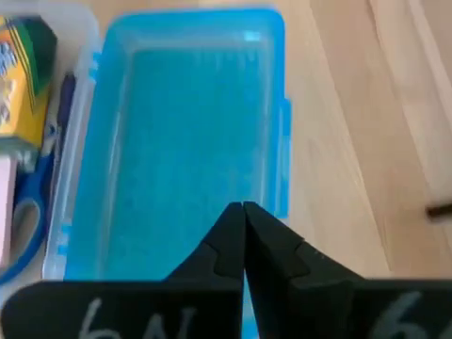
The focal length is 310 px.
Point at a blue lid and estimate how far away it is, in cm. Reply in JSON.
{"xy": [187, 146], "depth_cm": 23.5}
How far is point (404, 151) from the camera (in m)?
0.236
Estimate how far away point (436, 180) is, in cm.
23.1
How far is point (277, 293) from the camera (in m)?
0.068
